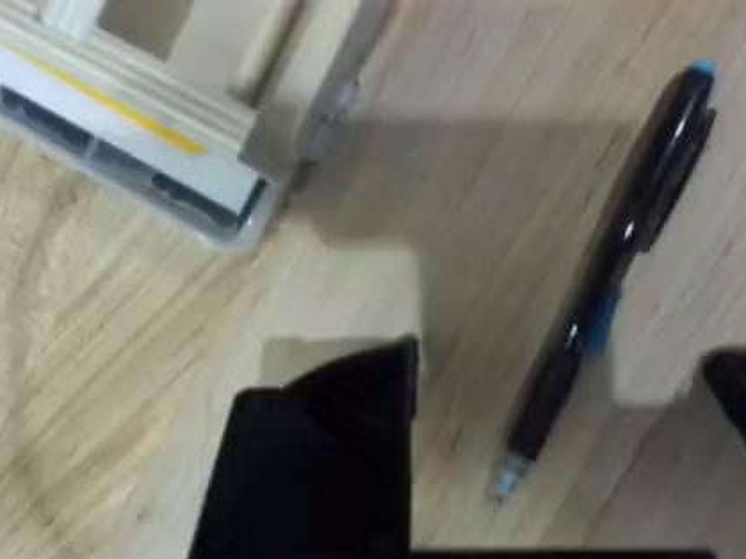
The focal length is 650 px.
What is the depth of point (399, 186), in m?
0.20
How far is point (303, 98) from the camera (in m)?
0.15
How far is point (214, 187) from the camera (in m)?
0.16
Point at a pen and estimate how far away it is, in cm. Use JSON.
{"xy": [657, 170], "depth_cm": 19.4}
